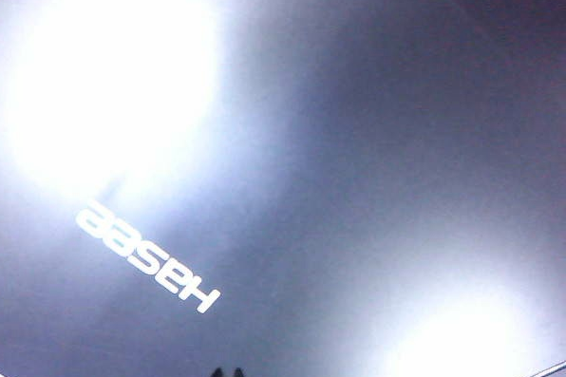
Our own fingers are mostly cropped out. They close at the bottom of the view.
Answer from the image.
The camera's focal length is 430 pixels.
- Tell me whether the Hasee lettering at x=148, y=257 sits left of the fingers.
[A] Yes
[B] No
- A
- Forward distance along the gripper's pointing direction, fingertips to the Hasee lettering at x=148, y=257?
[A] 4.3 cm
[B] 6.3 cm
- A
